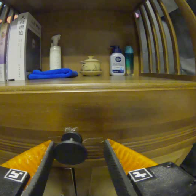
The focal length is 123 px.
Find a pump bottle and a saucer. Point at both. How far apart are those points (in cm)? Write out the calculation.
Pump bottle: pixel (116, 61), depth ≈ 42.7 cm
Saucer: pixel (91, 73), depth ≈ 39.9 cm
Offset across the image ≈ 11.7 cm
Depth offset = 42.7 - 39.9 = 2.8 cm
Straight-line distance = √(offset across the image² + depth offset²) = √(11.7² + 2.8²) = 12.0 cm
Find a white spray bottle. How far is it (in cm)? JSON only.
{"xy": [55, 52], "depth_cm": 42.1}
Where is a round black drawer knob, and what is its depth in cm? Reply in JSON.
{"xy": [70, 151], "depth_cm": 11.3}
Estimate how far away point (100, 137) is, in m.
0.14
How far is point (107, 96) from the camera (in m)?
0.13
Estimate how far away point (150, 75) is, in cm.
38.1
